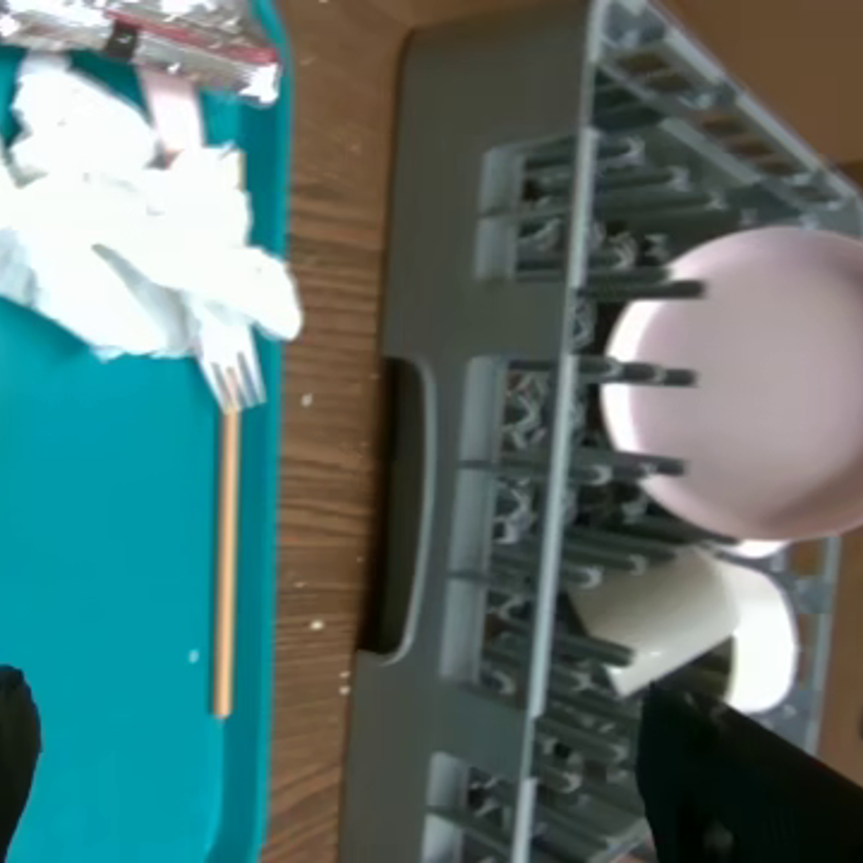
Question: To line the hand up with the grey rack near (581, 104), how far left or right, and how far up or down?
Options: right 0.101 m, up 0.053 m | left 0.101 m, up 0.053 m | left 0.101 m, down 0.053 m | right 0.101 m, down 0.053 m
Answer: right 0.101 m, up 0.053 m

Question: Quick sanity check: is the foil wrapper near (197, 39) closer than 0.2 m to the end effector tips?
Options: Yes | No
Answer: No

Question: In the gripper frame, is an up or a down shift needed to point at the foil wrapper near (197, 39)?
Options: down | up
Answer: up

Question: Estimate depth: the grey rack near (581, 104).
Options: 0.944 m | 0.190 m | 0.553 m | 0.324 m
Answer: 0.324 m

